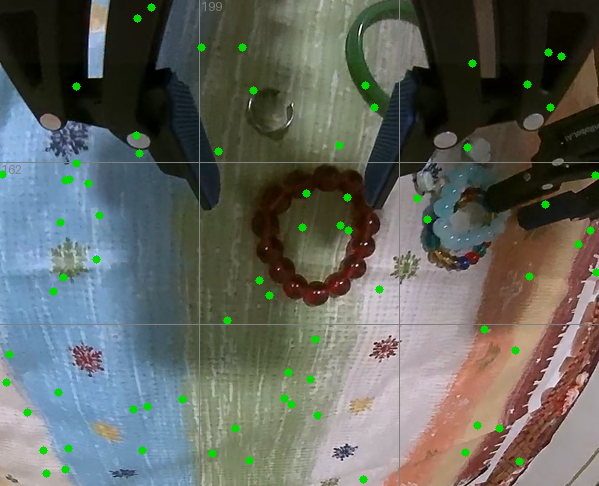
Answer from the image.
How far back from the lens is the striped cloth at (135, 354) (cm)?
15.1
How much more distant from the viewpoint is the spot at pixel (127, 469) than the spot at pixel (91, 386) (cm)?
2.7
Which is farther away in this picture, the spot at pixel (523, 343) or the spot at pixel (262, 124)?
spot at pixel (523, 343)
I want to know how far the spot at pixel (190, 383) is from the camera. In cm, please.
16.8
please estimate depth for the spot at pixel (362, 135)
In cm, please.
15.4
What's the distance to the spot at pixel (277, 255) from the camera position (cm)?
15.7
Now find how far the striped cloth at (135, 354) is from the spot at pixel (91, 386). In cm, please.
4.2
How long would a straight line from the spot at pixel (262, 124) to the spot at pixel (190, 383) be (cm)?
14.9
